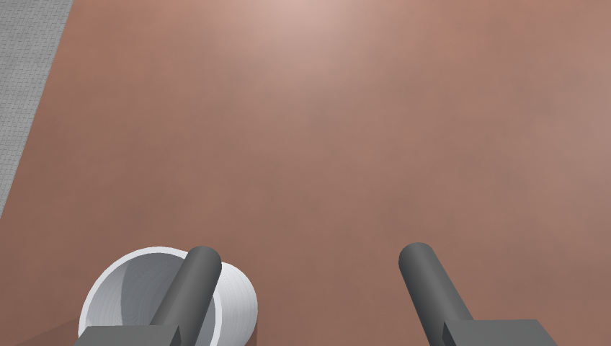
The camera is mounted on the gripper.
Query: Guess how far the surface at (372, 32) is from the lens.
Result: Close to 33 centimeters.
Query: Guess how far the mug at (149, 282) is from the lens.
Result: Close to 23 centimeters.
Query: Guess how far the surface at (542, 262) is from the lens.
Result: Close to 26 centimeters.
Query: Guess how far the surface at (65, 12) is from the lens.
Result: Close to 154 centimeters.
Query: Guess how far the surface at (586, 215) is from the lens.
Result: Close to 27 centimeters.
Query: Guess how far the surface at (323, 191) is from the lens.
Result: Close to 29 centimeters.
